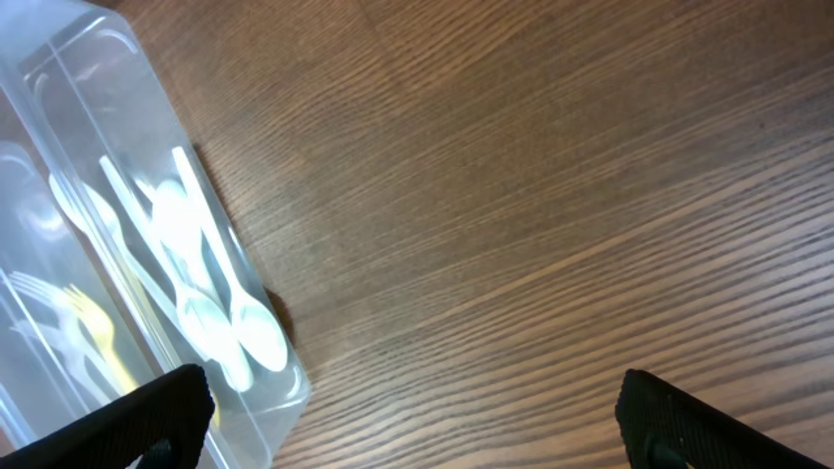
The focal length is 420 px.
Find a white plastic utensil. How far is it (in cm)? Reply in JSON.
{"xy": [206, 327], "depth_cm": 31.1}
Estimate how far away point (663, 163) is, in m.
0.22
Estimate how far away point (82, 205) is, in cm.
31.1
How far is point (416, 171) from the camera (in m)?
0.25
